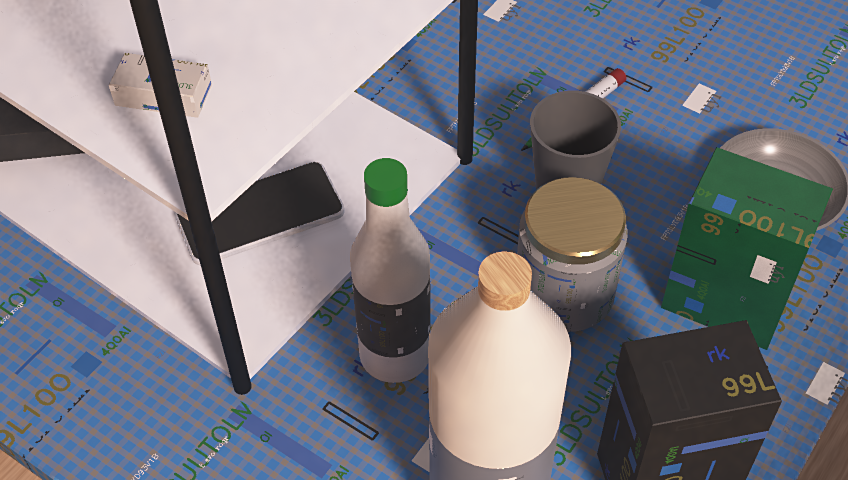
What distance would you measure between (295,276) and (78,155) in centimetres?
25.6

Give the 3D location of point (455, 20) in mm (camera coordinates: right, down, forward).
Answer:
(33, -228, 1256)

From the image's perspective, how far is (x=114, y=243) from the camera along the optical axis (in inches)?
42.39

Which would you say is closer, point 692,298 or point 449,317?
point 449,317

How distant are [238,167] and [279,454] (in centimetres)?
24.7

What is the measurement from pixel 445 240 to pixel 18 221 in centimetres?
38.7

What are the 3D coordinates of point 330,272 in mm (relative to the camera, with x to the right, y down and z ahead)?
(-82, 28, 1055)

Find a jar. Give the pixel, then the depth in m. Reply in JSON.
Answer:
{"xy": [574, 248], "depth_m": 0.940}

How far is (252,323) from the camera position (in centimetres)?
102.4

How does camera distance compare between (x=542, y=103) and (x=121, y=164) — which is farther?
(x=542, y=103)

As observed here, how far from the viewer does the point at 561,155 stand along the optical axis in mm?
1019

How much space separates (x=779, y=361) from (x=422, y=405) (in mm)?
300

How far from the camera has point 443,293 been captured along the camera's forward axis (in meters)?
1.05

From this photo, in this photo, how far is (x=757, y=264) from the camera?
0.94 m

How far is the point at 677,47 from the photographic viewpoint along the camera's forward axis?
1.23m

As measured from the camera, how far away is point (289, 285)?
104.7 cm

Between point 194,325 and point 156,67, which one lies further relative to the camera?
point 194,325

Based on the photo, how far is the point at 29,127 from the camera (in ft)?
3.65
